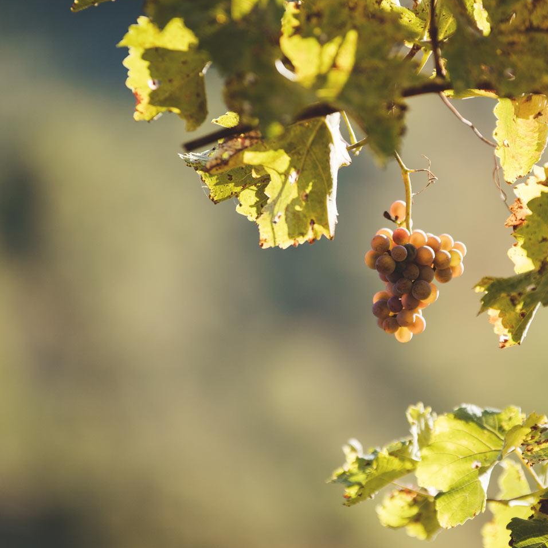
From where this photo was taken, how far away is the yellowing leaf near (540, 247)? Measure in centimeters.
52.1 centimetres
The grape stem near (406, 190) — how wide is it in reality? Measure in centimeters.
0.5 centimetres
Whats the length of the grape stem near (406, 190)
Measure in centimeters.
5.5 centimetres
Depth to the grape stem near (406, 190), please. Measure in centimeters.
63.6 centimetres
